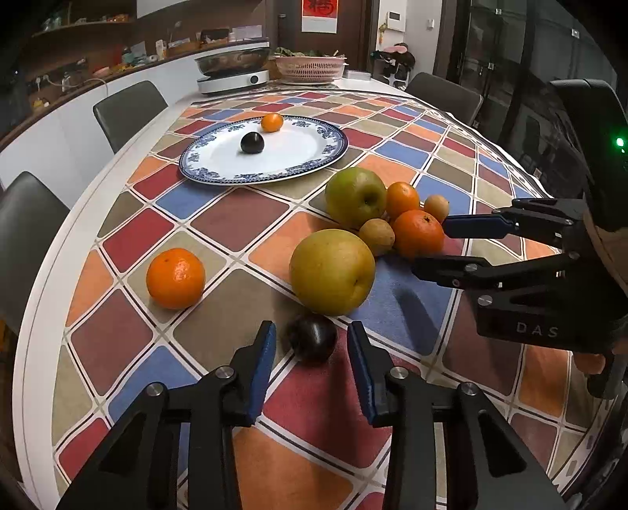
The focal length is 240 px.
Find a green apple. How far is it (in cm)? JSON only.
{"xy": [356, 192], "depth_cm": 16.3}
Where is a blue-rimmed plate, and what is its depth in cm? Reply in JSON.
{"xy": [306, 144], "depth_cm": 28.9}
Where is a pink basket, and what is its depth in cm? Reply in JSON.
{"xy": [302, 70], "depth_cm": 55.3}
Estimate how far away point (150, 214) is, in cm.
20.6
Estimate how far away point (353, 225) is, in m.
0.18
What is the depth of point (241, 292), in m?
0.15
